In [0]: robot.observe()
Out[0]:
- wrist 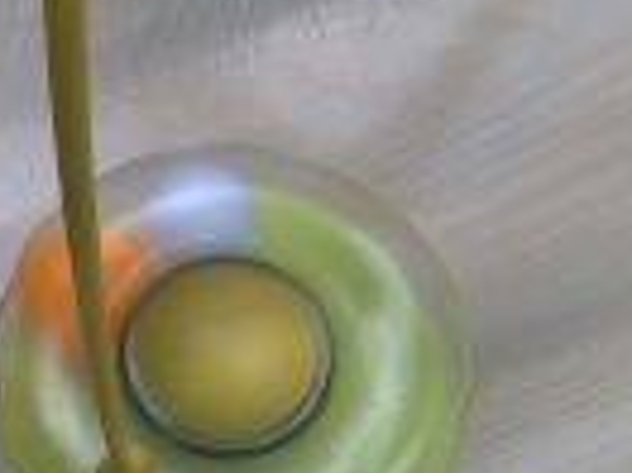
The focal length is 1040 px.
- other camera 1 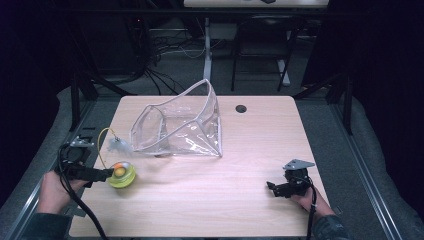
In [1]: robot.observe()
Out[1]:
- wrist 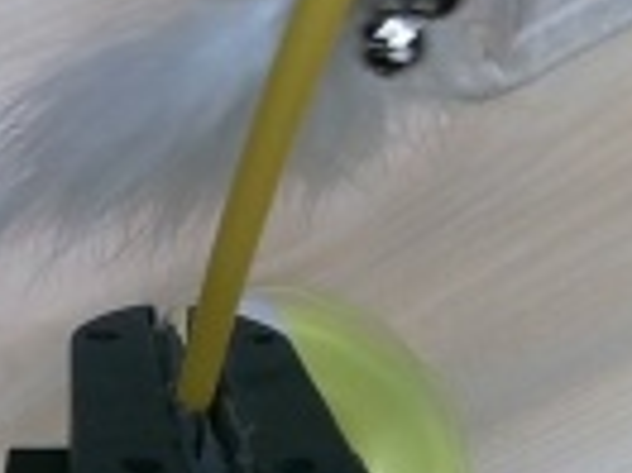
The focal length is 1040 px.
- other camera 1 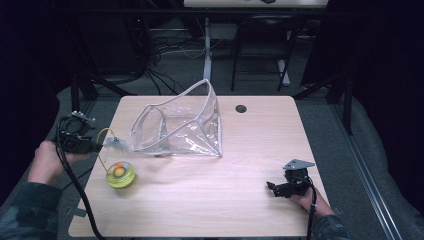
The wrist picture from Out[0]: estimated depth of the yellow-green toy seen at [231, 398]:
176 mm
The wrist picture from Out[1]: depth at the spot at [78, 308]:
276 mm
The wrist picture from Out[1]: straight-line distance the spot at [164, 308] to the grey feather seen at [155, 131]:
50 mm
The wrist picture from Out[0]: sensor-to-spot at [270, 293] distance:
185 mm
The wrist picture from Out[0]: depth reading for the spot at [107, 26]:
264 mm
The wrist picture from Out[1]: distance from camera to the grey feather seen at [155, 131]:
291 mm
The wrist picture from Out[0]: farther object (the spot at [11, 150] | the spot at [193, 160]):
The spot at [11, 150]
